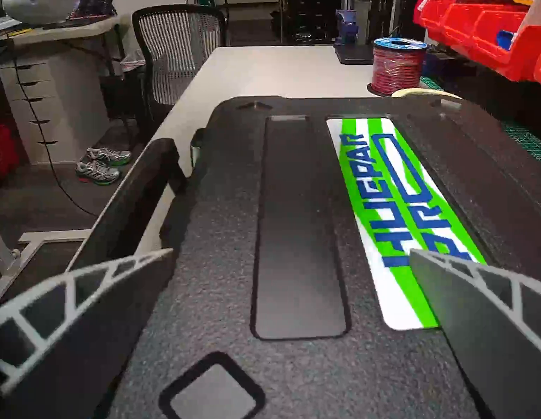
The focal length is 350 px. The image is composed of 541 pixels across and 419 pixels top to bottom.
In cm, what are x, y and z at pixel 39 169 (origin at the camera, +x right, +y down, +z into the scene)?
(-151.1, -23.5, 215.5)

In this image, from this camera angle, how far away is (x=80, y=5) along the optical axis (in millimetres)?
1914

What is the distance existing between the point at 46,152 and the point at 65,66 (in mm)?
568

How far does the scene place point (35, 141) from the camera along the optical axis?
6.948ft

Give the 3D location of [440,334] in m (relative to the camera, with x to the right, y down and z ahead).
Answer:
(0.047, 0.036, 0.093)

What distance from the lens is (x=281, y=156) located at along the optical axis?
0.594ft

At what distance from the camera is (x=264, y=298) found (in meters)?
0.107

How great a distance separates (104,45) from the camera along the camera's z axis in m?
2.113

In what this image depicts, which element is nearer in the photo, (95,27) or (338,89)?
(338,89)

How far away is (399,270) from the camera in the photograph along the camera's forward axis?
0.114m

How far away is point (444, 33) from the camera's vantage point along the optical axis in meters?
0.501

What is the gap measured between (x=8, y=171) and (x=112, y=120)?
2.817ft

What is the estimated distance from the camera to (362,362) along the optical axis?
9.0 centimetres

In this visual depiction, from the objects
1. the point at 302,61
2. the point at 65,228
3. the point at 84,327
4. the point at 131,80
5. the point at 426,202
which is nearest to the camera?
the point at 84,327

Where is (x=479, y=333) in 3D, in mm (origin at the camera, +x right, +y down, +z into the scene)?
(48, 30, 76)

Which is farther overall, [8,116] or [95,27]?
[8,116]

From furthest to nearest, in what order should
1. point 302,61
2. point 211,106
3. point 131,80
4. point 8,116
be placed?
1. point 8,116
2. point 131,80
3. point 302,61
4. point 211,106

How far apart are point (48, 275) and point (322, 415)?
168.5cm

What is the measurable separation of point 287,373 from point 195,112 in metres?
0.500

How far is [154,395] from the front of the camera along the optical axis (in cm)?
8.5

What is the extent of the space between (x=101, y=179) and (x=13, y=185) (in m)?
0.626
